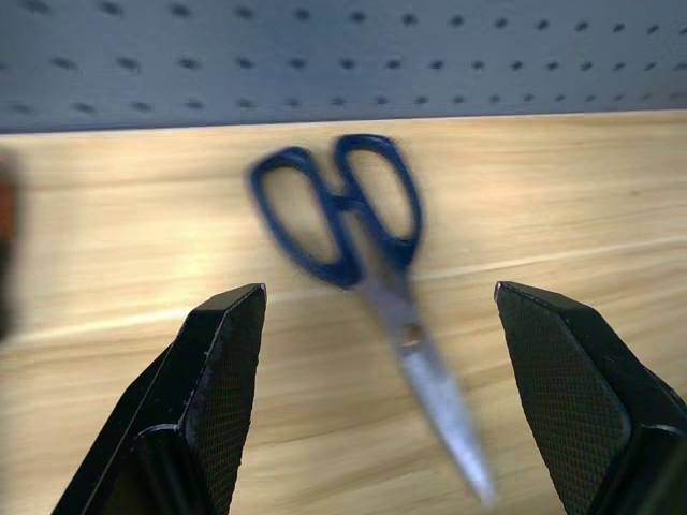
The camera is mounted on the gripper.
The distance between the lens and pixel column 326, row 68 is 21.9 cm.
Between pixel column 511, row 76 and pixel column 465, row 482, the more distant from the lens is pixel column 511, row 76.
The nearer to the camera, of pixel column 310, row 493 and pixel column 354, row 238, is pixel column 310, row 493.
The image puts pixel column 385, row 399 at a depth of 16.8 cm.
